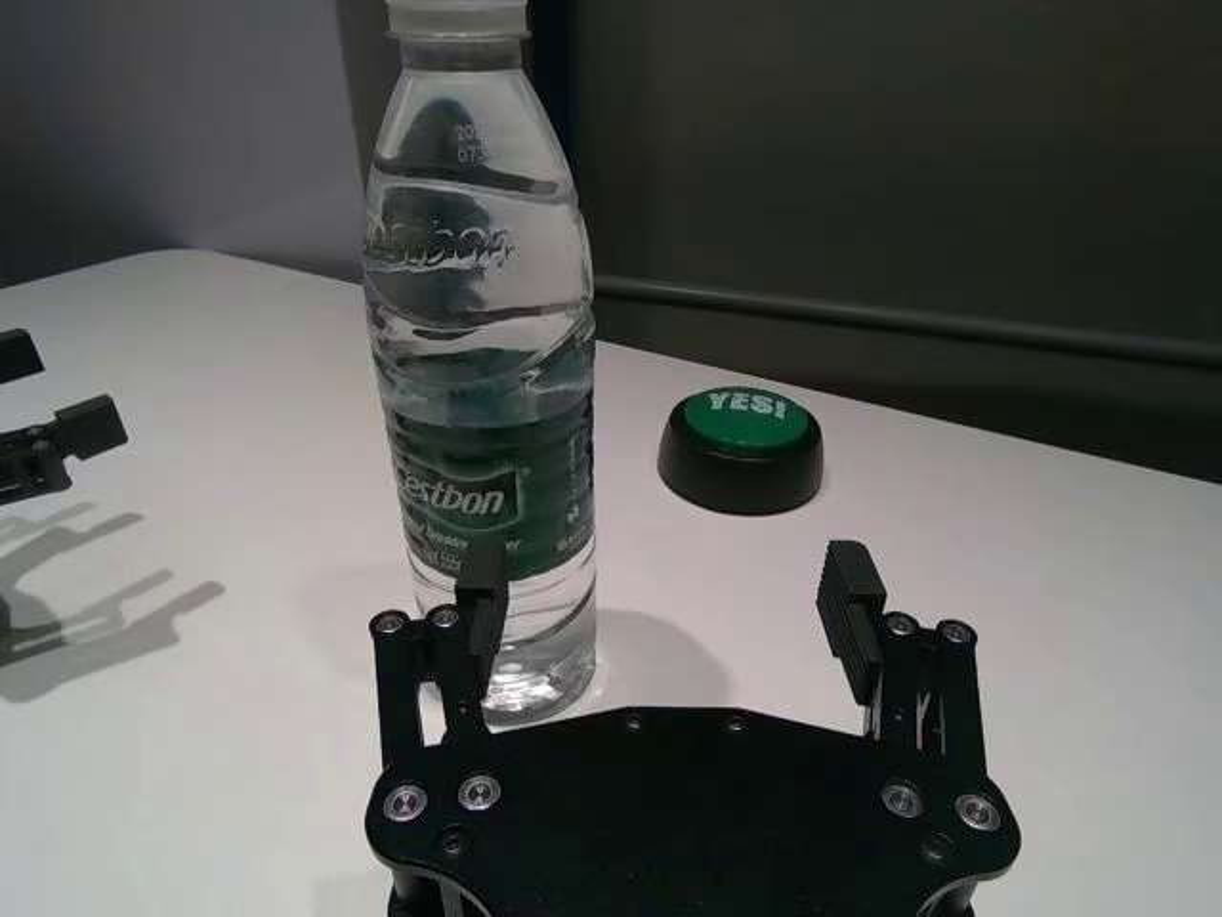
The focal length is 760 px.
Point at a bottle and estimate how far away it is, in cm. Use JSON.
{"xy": [478, 249], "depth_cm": 18.1}
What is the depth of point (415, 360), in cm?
19.2
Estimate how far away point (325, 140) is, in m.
0.690
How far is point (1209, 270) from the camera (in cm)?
69.8
